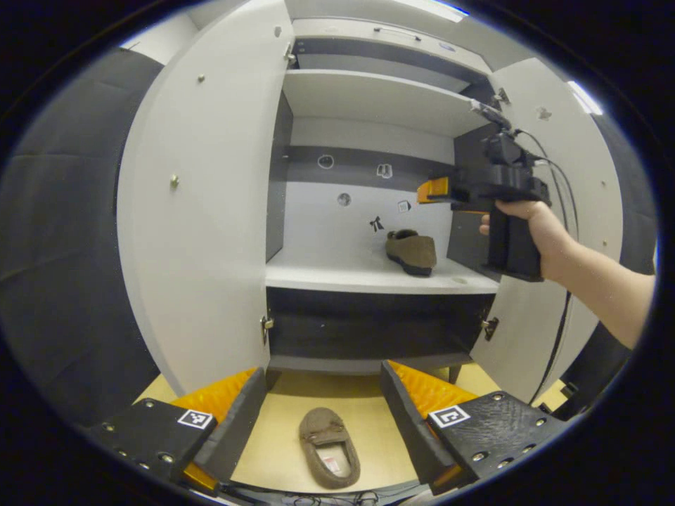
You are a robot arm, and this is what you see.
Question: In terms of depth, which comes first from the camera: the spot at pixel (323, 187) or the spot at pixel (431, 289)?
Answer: The spot at pixel (431, 289).

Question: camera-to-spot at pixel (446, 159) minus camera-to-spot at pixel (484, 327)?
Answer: 227 millimeters.

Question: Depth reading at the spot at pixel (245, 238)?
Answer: 255 millimeters.

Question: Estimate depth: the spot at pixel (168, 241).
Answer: 113 millimeters.

